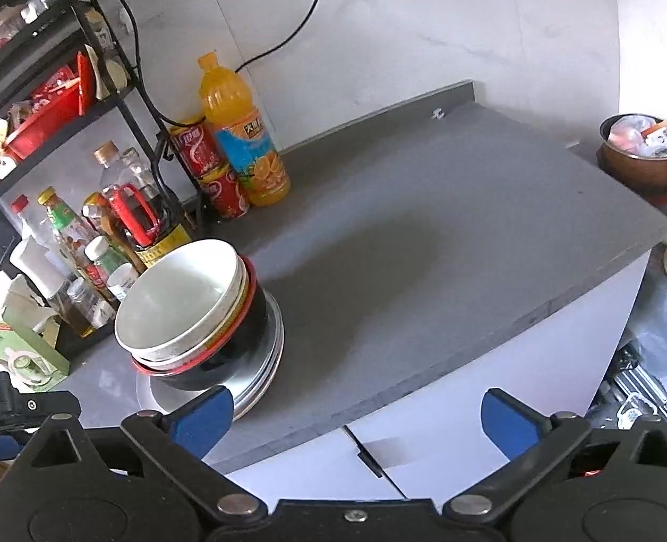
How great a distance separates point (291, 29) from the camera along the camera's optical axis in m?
0.580

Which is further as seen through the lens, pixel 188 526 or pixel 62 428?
pixel 62 428

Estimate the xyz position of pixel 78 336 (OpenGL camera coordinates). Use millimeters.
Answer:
(-470, -110, -608)

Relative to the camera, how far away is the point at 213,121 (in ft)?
1.886

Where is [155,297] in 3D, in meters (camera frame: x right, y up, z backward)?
(-0.203, -0.028, -0.417)

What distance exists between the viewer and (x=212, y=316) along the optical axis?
1.089 ft

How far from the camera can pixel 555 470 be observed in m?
0.061

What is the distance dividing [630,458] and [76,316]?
71.2 centimetres

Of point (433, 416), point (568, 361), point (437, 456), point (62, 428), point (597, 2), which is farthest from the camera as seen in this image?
point (597, 2)

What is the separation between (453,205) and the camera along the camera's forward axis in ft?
1.738

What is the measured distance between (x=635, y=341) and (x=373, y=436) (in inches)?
24.36

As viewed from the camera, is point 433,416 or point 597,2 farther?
point 597,2

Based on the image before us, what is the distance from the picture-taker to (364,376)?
0.390m

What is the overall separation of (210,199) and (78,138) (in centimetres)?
27.7

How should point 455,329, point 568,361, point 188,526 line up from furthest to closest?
point 568,361
point 455,329
point 188,526

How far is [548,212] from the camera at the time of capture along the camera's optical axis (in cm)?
46.4

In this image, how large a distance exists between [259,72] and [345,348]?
19.26 inches

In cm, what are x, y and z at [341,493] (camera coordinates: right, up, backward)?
(0.9, -35.4, -55.9)

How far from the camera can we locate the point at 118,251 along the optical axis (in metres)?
0.560

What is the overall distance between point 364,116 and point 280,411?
562 millimetres

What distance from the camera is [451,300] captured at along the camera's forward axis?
41.9 centimetres

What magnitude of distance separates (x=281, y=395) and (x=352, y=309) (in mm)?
127

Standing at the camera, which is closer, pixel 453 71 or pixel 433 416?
pixel 433 416
